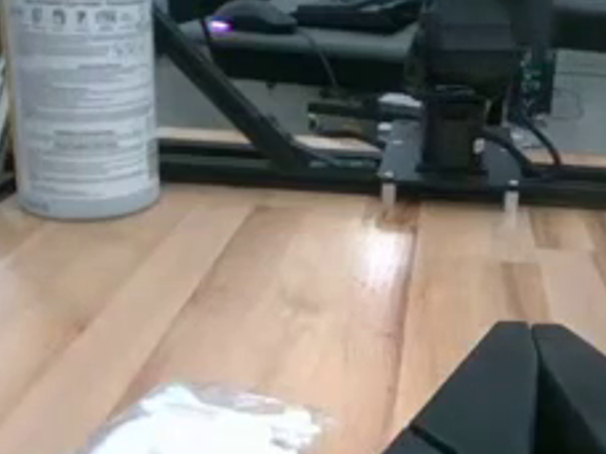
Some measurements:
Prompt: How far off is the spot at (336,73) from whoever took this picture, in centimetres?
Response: 113.4 centimetres.

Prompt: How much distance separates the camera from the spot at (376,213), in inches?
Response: 27.3 inches.

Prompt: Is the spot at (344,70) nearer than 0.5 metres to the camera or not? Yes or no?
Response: No.

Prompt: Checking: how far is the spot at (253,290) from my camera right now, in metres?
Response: 0.563 metres.

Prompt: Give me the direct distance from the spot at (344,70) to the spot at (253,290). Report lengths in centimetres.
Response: 62.7 centimetres.

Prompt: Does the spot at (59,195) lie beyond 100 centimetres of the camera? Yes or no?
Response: No.

